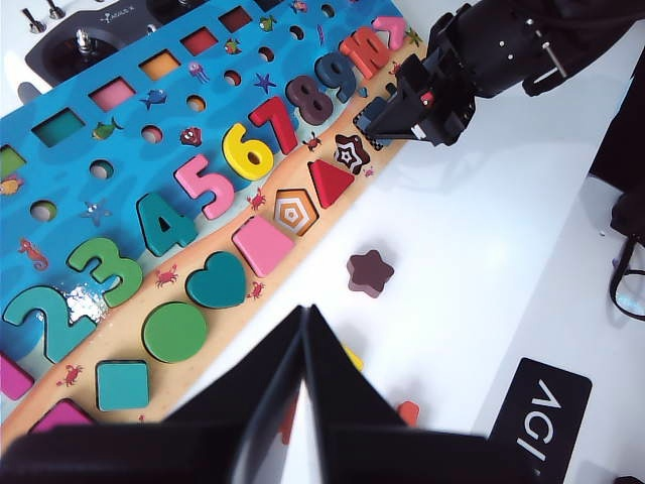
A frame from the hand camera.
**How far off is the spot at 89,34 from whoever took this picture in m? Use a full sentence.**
Relative to the camera, the spot at 89,34 sits at a depth of 0.322 meters.

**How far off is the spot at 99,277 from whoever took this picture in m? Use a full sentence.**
Measured from the camera, the spot at 99,277 is 0.269 meters away.

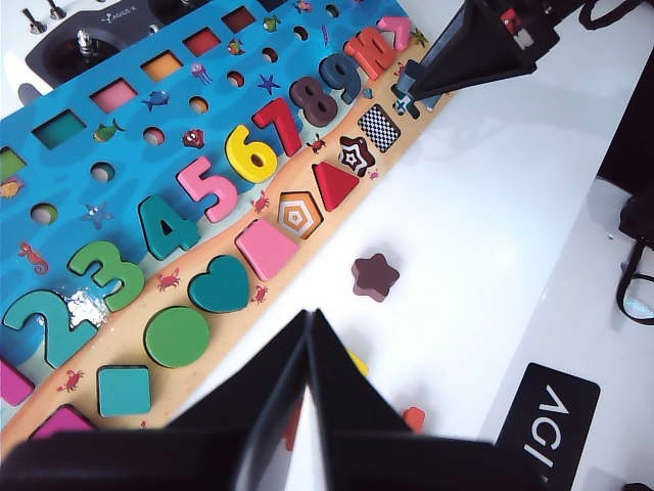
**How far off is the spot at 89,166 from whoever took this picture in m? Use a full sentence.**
Relative to the camera, the spot at 89,166 sits at a depth of 0.283 meters.

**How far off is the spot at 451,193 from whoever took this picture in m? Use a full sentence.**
Measured from the camera, the spot at 451,193 is 0.404 meters away.

